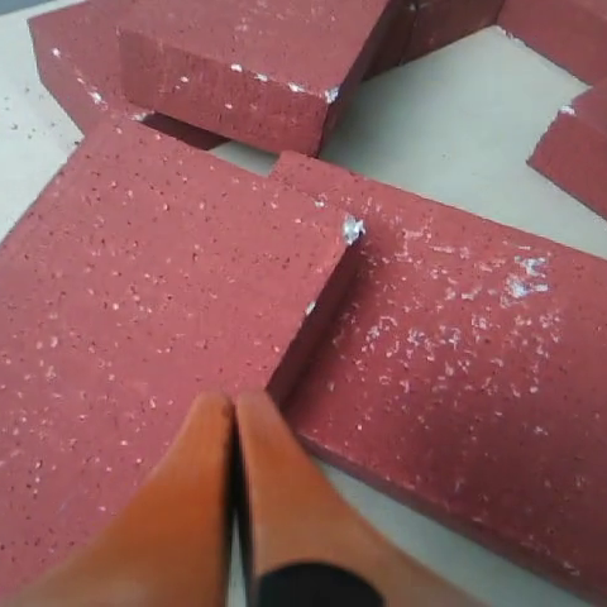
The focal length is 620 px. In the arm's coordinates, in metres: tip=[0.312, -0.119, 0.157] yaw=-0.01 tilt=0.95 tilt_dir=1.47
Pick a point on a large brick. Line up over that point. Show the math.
Large brick: pixel (584, 152)
Spot straight below the gripper: (177, 574)
Gap right in the image ≈ 0.231 m
Gap up in the image ≈ 0.231 m
Image right, in the arm's axes = (cos(yaw), sin(yaw)) = (cos(-0.01), sin(-0.01)) = (1.000, -0.010)
Image up, in the arm's axes = (-sin(yaw), cos(yaw)) = (0.010, 1.000)
Move = gap right × image right + gap up × image up = 0.231 × (1.000, -0.010) + 0.231 × (0.010, 1.000) = (0.233, 0.229) m
New position = tip + move = (0.312, -0.119) + (0.233, 0.229) = (0.545, 0.110) m
Length of the move = √(0.233² + 0.229²) = 0.327 m
Lined up before moving (within 0.02 m)? 0.327 ≥ 0.02, so no
